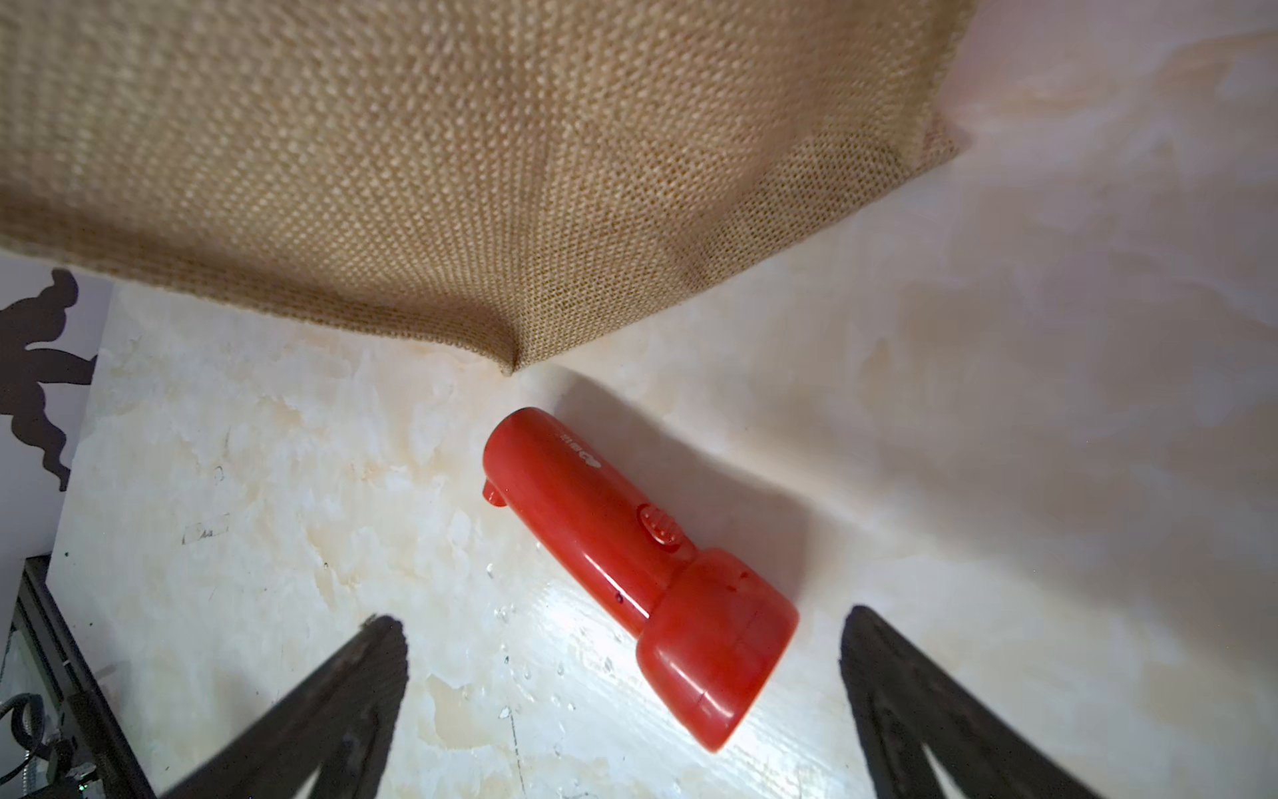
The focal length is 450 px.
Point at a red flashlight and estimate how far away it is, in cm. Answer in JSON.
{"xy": [712, 622], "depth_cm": 12.4}
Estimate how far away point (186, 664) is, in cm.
32.8
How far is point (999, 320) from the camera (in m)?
0.13
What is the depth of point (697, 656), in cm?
12.3
